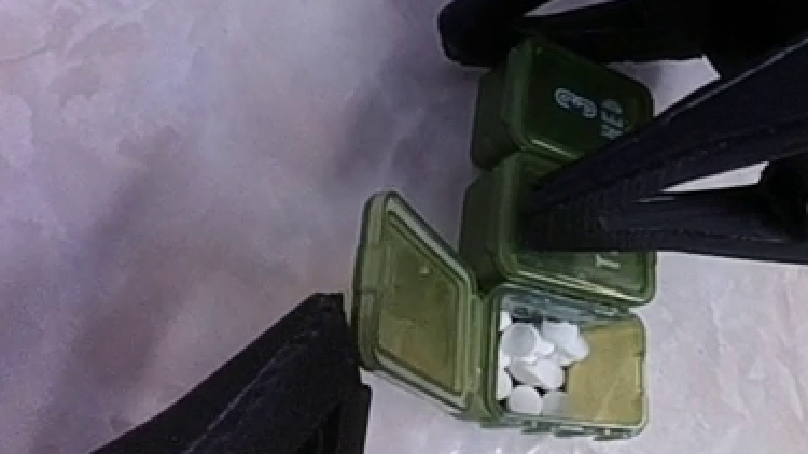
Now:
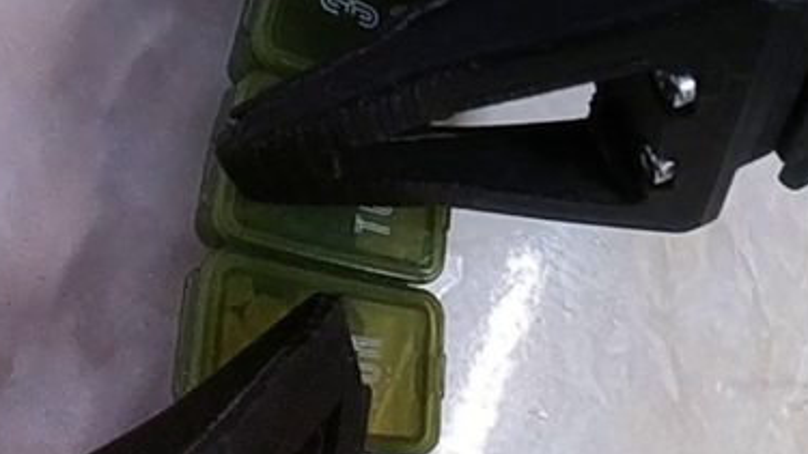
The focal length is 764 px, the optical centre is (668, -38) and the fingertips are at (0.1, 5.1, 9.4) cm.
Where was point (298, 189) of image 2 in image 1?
[570, 238]
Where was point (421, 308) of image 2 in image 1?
[637, 326]
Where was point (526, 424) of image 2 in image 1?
[694, 433]
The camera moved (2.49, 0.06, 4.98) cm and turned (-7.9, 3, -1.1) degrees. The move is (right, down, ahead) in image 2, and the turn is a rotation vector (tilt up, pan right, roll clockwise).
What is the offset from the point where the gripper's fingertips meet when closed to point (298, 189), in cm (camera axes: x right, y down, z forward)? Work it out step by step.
Match in image 1: (570, 238)
Lens distortion: too large to triangulate
Depth ≈ 9.5 cm
Right of the camera ≈ -5.2 cm
Down from the camera ≈ 3.2 cm
From the fingertips = (right, down, depth) − fingertips = (-5.2, 3.2, 9.5) − (0.1, 5.1, 9.4) = (-5.3, -1.9, 0.1) cm
If I closed now, would that point be between the fingertips? no
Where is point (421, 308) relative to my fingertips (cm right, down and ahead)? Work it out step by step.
Match in image 1: (637, 326)
Lens distortion: too large to triangulate
Depth ≈ 11.1 cm
Right of the camera ≈ -4.0 cm
Down from the camera ≈ 5.6 cm
From the fingertips = (right, down, depth) − fingertips = (-4.0, 5.6, 11.1) − (0.1, 5.1, 9.4) = (-4.1, 0.5, 1.7) cm
If I closed now, would that point be between the fingertips? maybe
